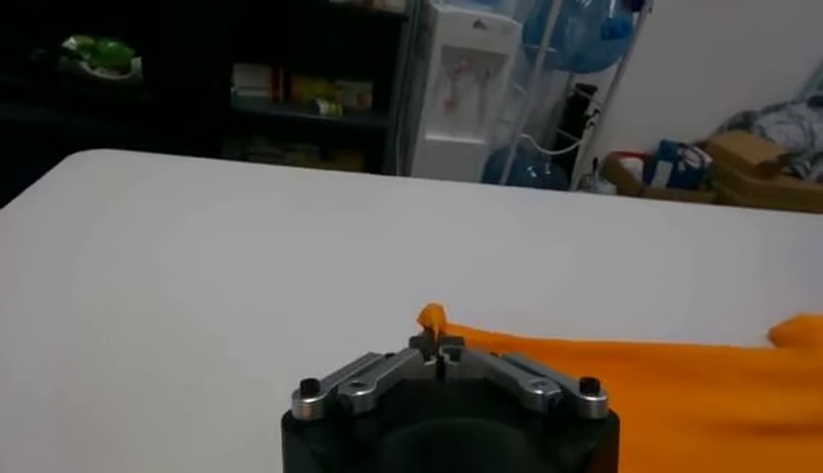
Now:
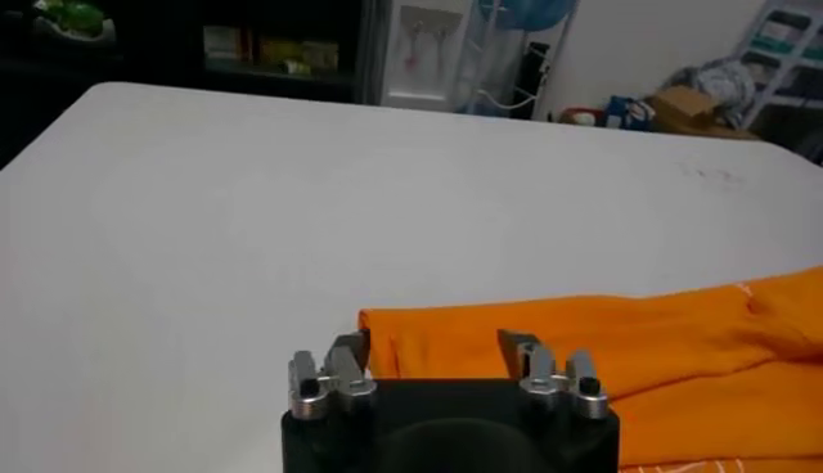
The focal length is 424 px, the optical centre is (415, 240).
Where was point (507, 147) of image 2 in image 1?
[603, 239]
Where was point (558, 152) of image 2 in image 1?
[670, 246]
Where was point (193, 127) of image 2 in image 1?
[186, 218]
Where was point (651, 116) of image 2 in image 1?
[707, 163]
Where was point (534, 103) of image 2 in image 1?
[579, 149]
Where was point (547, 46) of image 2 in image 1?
[594, 88]
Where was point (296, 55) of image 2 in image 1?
[328, 94]
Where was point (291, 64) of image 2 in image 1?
[322, 104]
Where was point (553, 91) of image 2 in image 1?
[600, 137]
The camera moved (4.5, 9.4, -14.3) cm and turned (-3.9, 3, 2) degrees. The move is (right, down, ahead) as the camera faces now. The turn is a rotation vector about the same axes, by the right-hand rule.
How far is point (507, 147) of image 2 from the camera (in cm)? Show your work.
Same point in image 1: (603, 239)
Lens distortion: small
With the camera's turn undone = (603, 239) rotated by (3.9, -3, -2) degrees = (577, 204)
Parallax in x = 577 - 507 = 70 px
Pixels from centre = 577 - 415 = 162 px
Depth = (focal length × move right - pixels from centre × move ahead) / parallax = (424 × 4.5 - 162 × (-14.3)) / 70 = (1908 - (-2316.6)) / 70 = 4224.6 / 70 = 60.4 cm
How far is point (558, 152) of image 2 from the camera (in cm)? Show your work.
Same point in image 1: (670, 246)
Lens distortion: small
With the camera's turn undone = (670, 246) rotated by (3.9, -3, -2) degrees = (641, 209)
Parallax in x = 641 - 558 = 83 px
Pixels from centre = 641 - 415 = 226 px
Depth = (focal length × move right - pixels from centre × move ahead) / parallax = (424 × 4.5 - 226 × (-14.3)) / 83 = (1908 - (-3231.8)) / 83 = 5139.8 / 83 = 61.9 cm
